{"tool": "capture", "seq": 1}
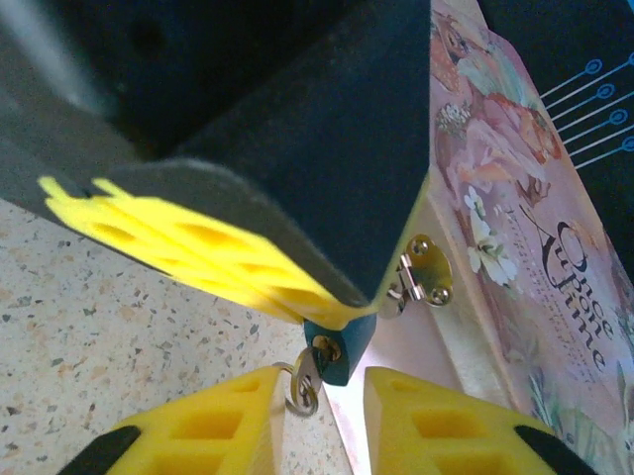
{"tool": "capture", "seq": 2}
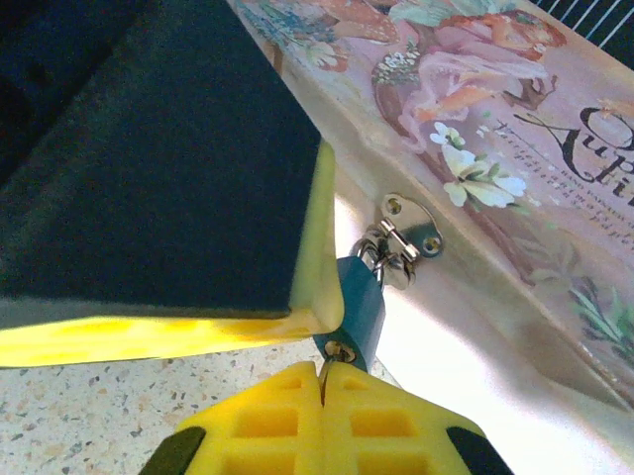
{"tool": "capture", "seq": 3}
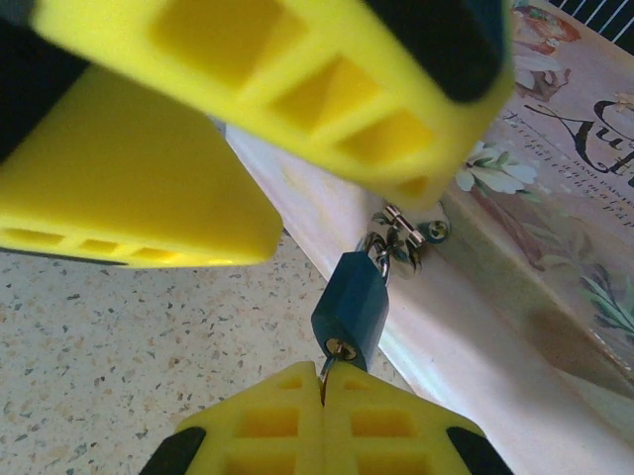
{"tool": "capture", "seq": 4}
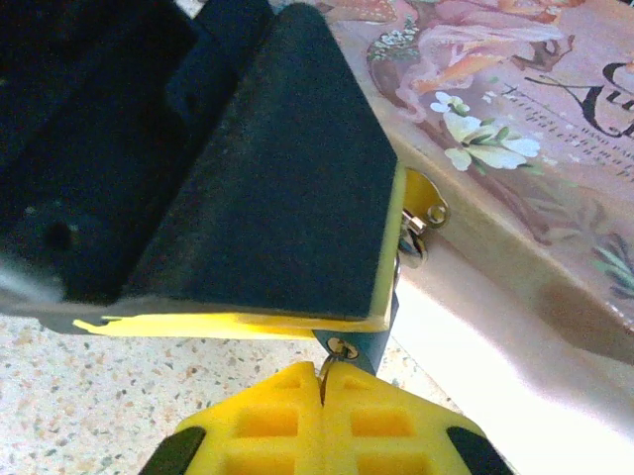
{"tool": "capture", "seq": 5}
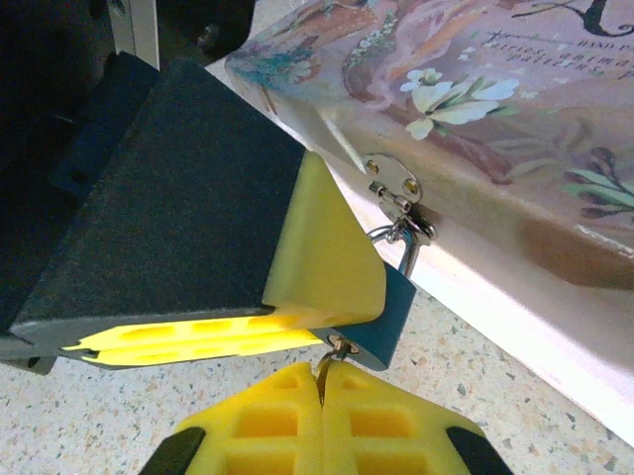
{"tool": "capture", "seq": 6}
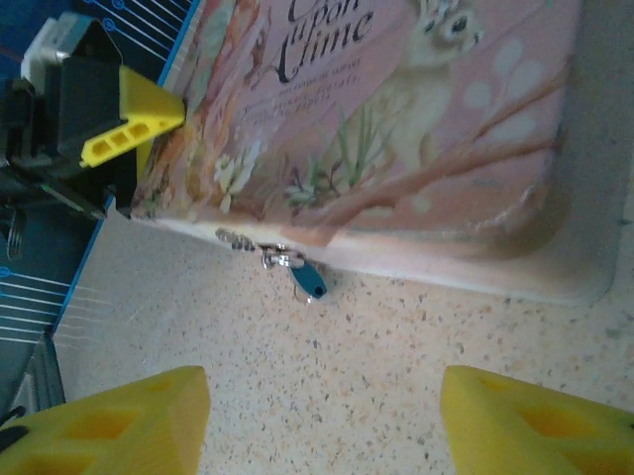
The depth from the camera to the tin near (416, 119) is ten centimetres.
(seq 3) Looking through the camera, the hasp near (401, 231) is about eleven centimetres away.
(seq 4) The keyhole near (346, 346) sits ten centimetres from the camera.
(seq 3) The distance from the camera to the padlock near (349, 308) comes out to nine centimetres.
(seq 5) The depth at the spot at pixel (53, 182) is seven centimetres.
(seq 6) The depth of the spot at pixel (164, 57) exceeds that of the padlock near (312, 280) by forty-six centimetres.
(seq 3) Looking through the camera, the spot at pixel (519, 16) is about nineteen centimetres away.
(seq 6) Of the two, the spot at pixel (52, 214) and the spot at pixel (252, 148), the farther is the spot at pixel (52, 214).
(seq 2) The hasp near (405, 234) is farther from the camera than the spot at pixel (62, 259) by eight centimetres.
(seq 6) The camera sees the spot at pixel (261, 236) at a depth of fifteen centimetres.
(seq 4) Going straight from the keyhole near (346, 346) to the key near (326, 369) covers one centimetre.
